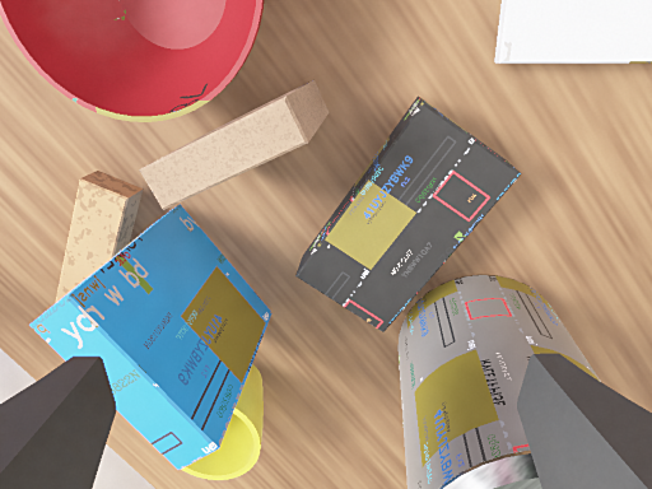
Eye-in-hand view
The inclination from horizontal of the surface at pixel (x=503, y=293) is 90 deg.
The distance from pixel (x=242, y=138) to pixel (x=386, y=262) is 8.4 cm.
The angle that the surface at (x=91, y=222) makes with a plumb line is 90 deg.
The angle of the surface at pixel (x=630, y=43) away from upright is 90 deg.
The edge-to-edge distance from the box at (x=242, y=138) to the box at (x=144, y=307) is 2.9 cm.
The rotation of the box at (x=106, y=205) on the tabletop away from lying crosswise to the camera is 68 deg.
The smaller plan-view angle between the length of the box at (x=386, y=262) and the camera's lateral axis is 56 deg.
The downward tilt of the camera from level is 67 deg.
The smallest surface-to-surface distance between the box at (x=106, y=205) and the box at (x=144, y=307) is 0.8 cm.
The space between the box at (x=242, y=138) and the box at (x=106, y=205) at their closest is 4.0 cm.
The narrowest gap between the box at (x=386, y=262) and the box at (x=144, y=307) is 3.1 cm.
